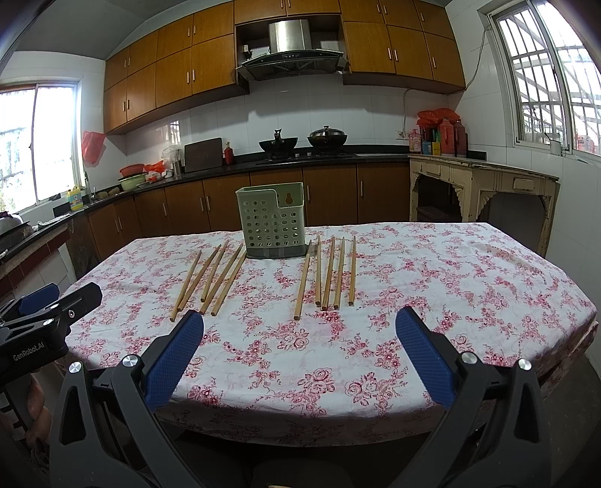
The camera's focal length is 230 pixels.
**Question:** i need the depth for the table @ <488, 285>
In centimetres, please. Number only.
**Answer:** 30.1

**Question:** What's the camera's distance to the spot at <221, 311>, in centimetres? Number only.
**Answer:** 32.6

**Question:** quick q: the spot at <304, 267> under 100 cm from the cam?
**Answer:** Yep

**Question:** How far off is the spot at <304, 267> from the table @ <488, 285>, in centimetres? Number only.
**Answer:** 34.6

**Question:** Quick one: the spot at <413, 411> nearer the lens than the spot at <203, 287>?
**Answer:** Yep

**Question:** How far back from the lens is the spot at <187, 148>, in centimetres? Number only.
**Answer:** 200.2

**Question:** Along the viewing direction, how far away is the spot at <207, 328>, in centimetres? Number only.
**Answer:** 28.9

